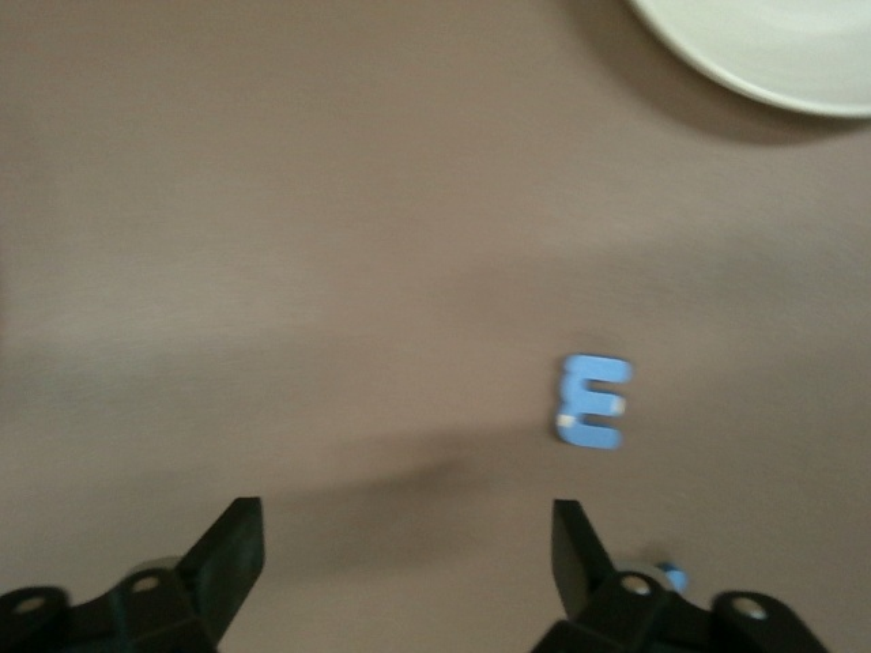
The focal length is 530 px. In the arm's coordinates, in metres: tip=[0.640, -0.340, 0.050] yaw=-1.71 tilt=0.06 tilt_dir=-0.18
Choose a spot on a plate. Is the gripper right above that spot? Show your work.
Plate: at (796, 55)
Spot straight below the gripper: (415, 477)
Error right in the picture ≈ 0.152 m
Error up in the picture ≈ 0.166 m
Picture right, in the arm's axes = (cos(yaw), sin(yaw)) = (cos(-1.71), sin(-1.71)) = (-0.139, -0.990)
Picture up, in the arm's axes = (-sin(yaw), cos(yaw)) = (0.990, -0.139)
Move = error right × picture right + error up × picture up = 0.152 × (-0.139, -0.990) + 0.166 × (0.990, -0.139) = (0.143, -0.174) m
Goal = tip + move = (0.640, -0.340) + (0.143, -0.174) = (0.783, -0.514) m
Distance to move = √(0.143² + (-0.174)²) = 0.225 m
Lined up (within 0.02 m)? 0.225 ≥ 0.02, so no
